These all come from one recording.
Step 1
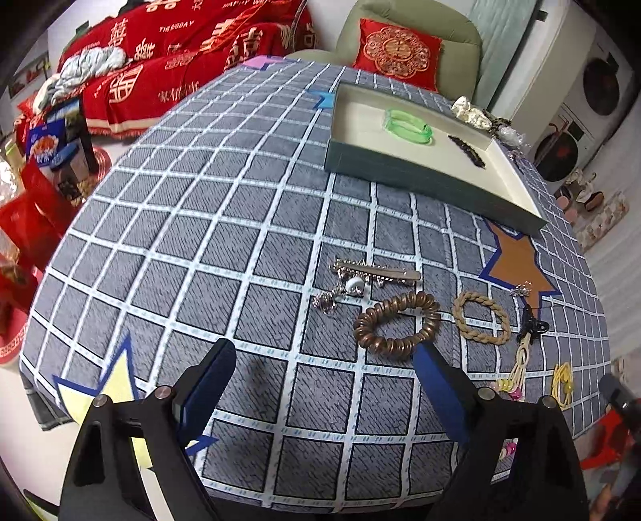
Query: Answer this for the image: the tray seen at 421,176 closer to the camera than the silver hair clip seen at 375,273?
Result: no
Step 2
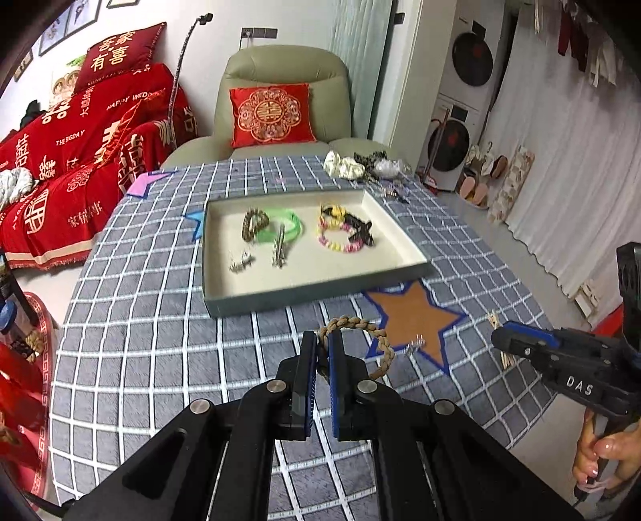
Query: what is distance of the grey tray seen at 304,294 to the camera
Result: 27.1 centimeters
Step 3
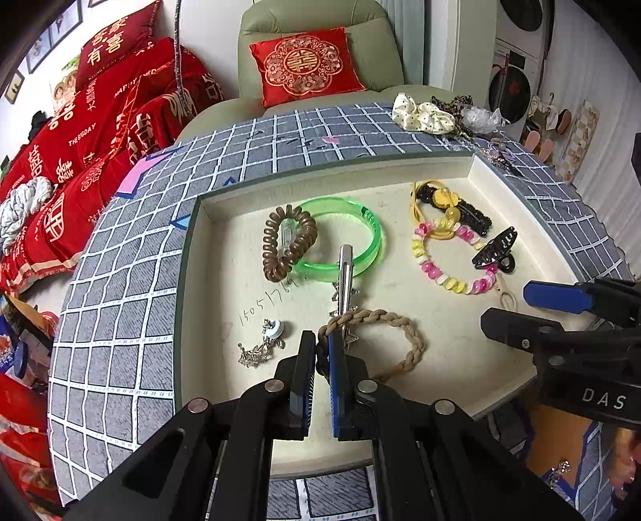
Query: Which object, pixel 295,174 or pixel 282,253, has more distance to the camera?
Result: pixel 295,174
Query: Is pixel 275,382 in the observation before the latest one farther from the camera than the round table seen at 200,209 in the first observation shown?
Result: no
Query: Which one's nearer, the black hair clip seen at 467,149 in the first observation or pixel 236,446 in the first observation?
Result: pixel 236,446 in the first observation
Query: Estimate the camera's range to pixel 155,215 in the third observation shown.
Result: 24.4 centimeters
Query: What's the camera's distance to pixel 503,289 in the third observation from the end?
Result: 18.7 centimeters
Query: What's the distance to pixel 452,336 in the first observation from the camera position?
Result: 15.6 centimeters
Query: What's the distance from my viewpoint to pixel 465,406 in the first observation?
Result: 6.4 centimeters
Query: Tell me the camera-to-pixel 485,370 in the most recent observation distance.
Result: 12.3 centimeters
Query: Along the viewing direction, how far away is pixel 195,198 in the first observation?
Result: 17.7 centimeters
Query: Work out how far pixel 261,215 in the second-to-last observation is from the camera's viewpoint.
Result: 36.0 centimeters
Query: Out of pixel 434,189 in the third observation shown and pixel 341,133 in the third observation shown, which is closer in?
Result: pixel 434,189 in the third observation shown
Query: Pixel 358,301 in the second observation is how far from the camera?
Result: 29.7 centimeters
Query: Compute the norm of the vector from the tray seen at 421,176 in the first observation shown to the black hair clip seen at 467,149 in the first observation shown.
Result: 19.0 centimeters
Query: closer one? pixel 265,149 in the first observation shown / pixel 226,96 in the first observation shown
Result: pixel 265,149 in the first observation shown
